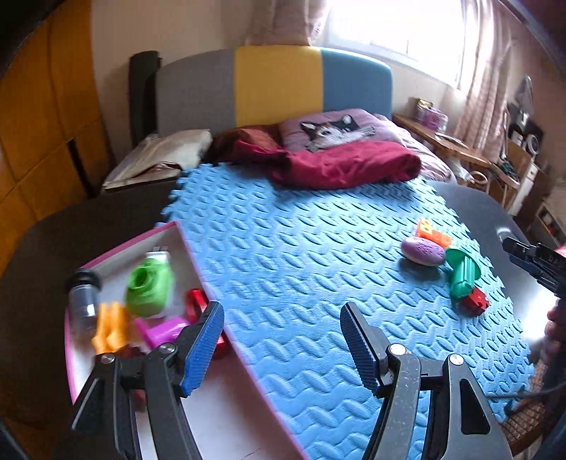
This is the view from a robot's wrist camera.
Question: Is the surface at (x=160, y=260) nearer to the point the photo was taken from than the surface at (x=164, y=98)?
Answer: Yes

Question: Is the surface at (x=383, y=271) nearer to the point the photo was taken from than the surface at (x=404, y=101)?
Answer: Yes

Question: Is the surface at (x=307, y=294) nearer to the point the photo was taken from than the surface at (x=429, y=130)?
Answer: Yes

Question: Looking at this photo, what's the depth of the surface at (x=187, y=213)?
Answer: About 316 mm

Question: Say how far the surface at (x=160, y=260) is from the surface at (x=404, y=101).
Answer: About 1563 mm

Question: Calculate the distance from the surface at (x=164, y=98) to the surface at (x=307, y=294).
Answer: About 1019 mm

